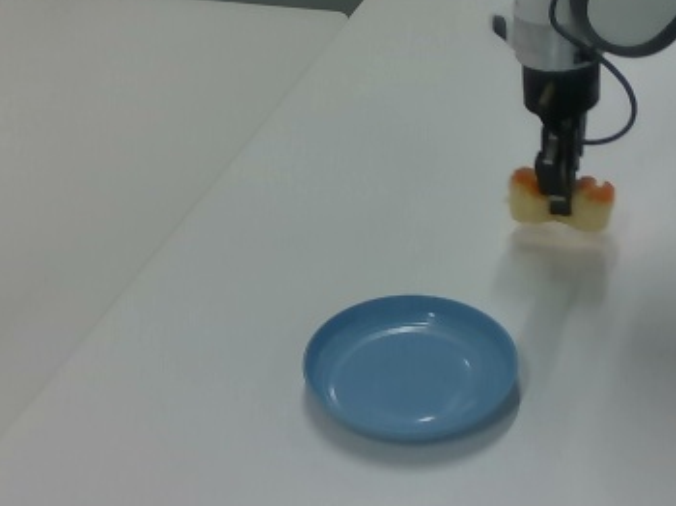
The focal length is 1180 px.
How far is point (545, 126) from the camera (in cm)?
115.3
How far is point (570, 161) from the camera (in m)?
1.184
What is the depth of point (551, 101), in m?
1.134
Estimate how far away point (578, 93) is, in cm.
112.7
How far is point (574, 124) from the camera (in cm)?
118.8
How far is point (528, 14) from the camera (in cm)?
108.8
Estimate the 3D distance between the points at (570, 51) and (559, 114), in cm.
7.1
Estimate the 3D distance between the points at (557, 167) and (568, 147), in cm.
4.3
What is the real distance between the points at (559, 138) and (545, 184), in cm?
5.5
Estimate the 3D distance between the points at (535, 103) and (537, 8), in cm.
10.2
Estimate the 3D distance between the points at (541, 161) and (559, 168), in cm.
1.8
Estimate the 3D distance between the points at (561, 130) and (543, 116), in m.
0.022
